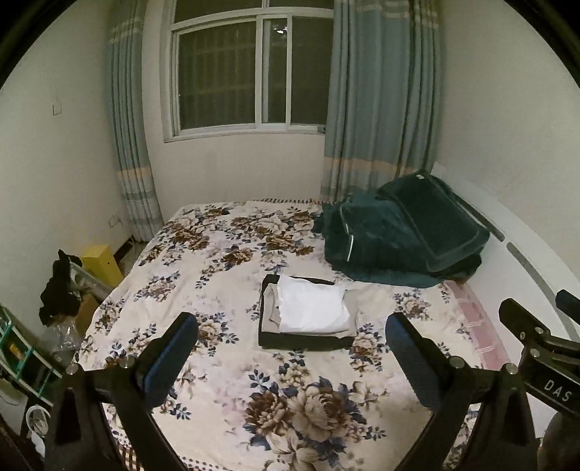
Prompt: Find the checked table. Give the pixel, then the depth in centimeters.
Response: No checked table in view, so I can't say.

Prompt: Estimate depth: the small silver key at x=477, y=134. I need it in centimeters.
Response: I can't tell, because I don't see any small silver key.

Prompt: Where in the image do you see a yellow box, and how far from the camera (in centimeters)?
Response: x=101, y=262, 119.0 cm

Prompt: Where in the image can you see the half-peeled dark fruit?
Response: I can't answer that: there isn't a half-peeled dark fruit in the photo.

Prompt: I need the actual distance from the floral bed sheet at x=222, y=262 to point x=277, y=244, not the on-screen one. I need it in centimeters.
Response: A straight line from the floral bed sheet at x=222, y=262 to point x=277, y=244 would be 30.3 cm long.

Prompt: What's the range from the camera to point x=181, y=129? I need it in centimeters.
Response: The photo places point x=181, y=129 at a depth of 162.7 cm.

